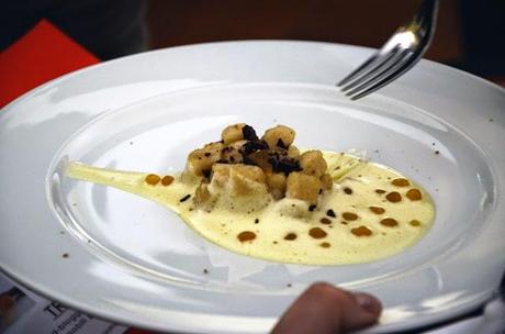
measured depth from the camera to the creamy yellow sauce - 54.4 cm
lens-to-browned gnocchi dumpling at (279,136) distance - 57.6 cm
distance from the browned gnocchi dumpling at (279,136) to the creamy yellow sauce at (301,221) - 5.3 cm
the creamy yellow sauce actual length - 17.6 cm
